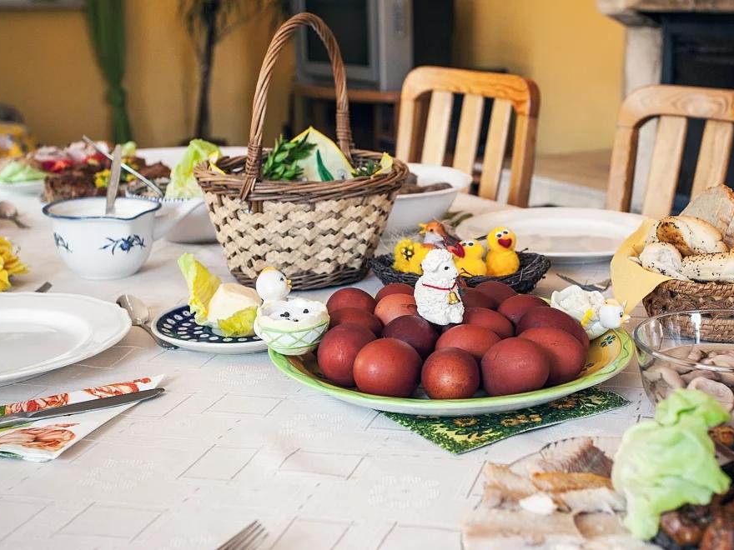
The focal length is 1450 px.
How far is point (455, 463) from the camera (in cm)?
103.2
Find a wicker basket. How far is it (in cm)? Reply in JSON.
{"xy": [299, 209], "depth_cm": 139.9}
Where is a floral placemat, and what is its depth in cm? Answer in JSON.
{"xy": [506, 421], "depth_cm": 108.1}
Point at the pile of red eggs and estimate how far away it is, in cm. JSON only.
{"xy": [450, 351], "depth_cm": 107.4}
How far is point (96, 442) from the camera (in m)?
1.08
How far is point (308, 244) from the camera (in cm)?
141.2
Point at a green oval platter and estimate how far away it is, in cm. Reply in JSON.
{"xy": [594, 374], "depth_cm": 109.7}
